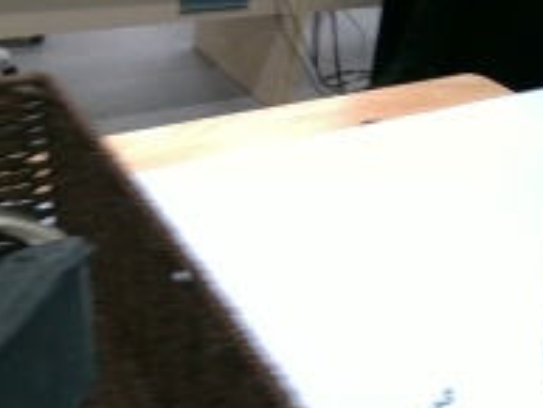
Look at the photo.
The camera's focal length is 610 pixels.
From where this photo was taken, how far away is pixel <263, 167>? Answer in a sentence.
The distance between the camera and pixel <263, 167> comes out to 52.2 centimetres.
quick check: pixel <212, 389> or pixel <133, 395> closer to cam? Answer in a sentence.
The nearer to the camera, of pixel <212, 389> and pixel <133, 395>, is pixel <212, 389>.
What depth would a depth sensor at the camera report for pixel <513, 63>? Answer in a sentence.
Pixel <513, 63> sits 142.1 centimetres from the camera.
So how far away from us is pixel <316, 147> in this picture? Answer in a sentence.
The camera is separated from pixel <316, 147> by 56.2 centimetres.
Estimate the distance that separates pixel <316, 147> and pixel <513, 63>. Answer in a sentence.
The direct distance between pixel <316, 147> and pixel <513, 63> works out to 103.5 centimetres.
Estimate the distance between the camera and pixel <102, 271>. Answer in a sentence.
From the lens, pixel <102, 271> is about 32.5 centimetres away.
